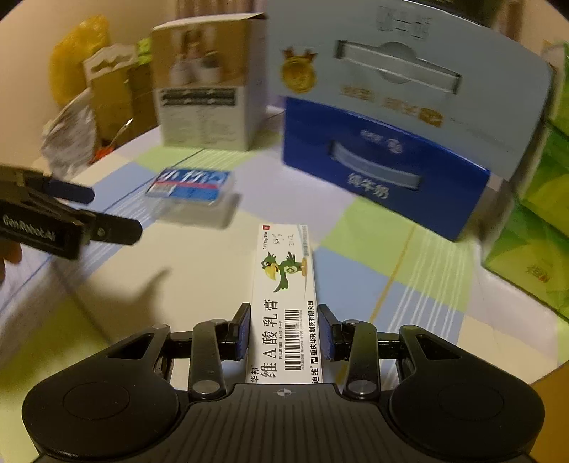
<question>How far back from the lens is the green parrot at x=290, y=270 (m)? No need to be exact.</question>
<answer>roughly 0.16 m</answer>
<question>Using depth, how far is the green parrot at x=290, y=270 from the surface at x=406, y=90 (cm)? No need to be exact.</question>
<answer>roughly 19 cm</answer>
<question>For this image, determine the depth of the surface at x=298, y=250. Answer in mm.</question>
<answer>roughly 166 mm</answer>
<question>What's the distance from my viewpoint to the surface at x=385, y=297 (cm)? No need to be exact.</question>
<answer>roughly 20 cm</answer>
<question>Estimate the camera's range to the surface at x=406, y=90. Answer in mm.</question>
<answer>roughly 189 mm</answer>
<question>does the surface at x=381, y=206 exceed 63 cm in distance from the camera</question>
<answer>no</answer>
